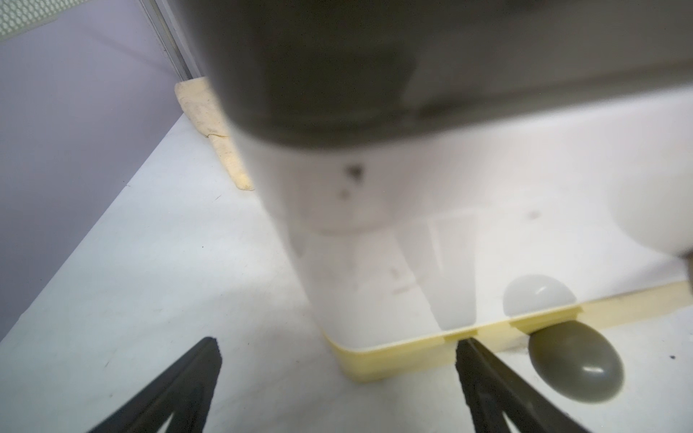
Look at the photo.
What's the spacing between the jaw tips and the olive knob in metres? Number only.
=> 0.088
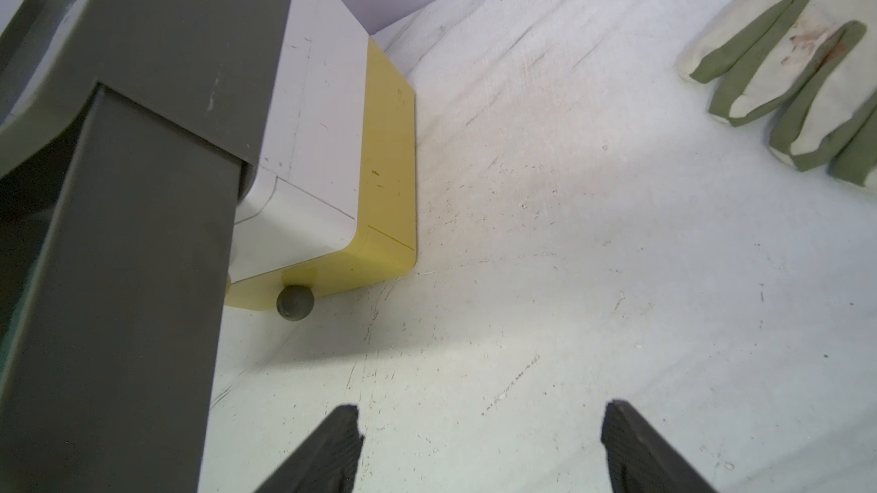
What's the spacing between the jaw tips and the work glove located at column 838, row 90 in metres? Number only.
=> 0.261
